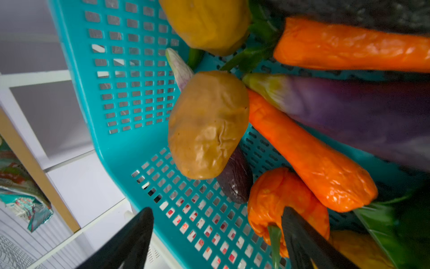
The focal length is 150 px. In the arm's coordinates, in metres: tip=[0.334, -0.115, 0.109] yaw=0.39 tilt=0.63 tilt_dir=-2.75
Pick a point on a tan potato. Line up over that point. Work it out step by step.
Tan potato: pixel (207, 125)
Spot straight below the gripper: (265, 146)
Error right in the picture ≈ -0.025 m
Error up in the picture ≈ 0.043 m
Picture right, in the arm's axes = (cos(yaw), sin(yaw)) = (cos(0.39), sin(0.39)) = (0.925, 0.380)
Picture up, in the arm's axes = (-sin(yaw), cos(yaw)) = (-0.380, 0.925)
Move = error right * picture right + error up * picture up = -0.025 * (0.925, 0.380) + 0.043 * (-0.380, 0.925) = (-0.039, 0.030) m
New position = tip + move = (0.334, -0.115) + (-0.039, 0.030) = (0.295, -0.085) m
Length of the move = sqrt((-0.039)^2 + 0.030^2) = 0.049 m
Lined up already (within 0.02 m)? 0.049 >= 0.02, so no
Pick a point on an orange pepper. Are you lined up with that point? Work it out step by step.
Orange pepper: pixel (279, 198)
Spot straight below the gripper: (265, 146)
Error right in the picture ≈ 0.027 m
Error up in the picture ≈ -0.011 m
Picture right, in the arm's axes = (cos(yaw), sin(yaw)) = (cos(0.39), sin(0.39)) = (0.925, 0.380)
Picture up, in the arm's axes = (-sin(yaw), cos(yaw)) = (-0.380, 0.925)
Move = error right * picture right + error up * picture up = 0.027 * (0.925, 0.380) + (-0.011) * (-0.380, 0.925) = (0.029, 0.000) m
New position = tip + move = (0.334, -0.115) + (0.029, 0.000) = (0.363, -0.115) m
Length of the move = sqrt(0.029^2 + 0.000^2) = 0.029 m
Lined up (within 0.02 m)? 0.029 >= 0.02, so no
